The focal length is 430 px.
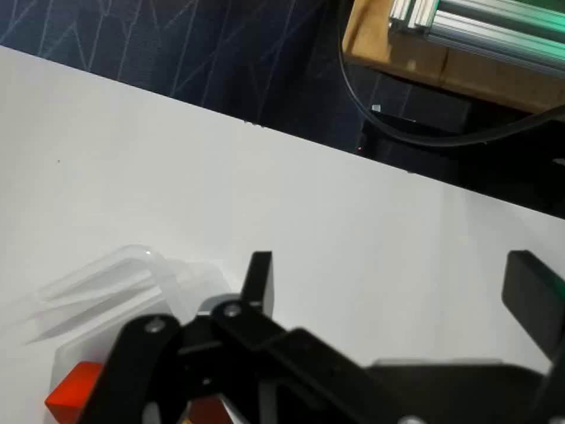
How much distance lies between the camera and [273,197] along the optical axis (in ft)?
1.024

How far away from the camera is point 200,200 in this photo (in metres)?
0.323

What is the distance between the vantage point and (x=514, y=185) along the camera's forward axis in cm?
93.4

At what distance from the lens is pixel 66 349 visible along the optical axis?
356 millimetres

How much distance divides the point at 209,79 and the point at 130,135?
0.840 m

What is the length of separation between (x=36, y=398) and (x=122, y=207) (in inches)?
7.02

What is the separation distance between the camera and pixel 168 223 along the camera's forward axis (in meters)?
0.329

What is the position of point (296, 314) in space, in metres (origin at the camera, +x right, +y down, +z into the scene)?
(0.010, 0.075, 0.314)

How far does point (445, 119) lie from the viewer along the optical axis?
989mm

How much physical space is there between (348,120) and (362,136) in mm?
64

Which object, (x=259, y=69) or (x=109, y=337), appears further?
(x=259, y=69)

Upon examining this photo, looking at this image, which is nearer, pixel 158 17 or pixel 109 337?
pixel 109 337

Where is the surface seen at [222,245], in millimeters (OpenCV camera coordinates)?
(-43, 24, 320)

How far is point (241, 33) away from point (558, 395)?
1.144 metres

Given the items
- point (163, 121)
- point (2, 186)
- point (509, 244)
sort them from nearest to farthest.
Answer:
1. point (509, 244)
2. point (163, 121)
3. point (2, 186)

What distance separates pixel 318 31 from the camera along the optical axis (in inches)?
41.84

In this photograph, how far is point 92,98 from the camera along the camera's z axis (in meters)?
0.339

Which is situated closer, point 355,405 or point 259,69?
point 355,405

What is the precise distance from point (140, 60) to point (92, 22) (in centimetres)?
17.2

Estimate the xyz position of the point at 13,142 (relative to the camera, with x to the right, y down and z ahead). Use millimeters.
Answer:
(-213, -55, 358)

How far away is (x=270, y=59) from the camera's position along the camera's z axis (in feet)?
3.561

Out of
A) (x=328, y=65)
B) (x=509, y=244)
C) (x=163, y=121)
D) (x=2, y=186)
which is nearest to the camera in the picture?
(x=509, y=244)

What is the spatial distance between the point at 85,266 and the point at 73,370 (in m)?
0.077
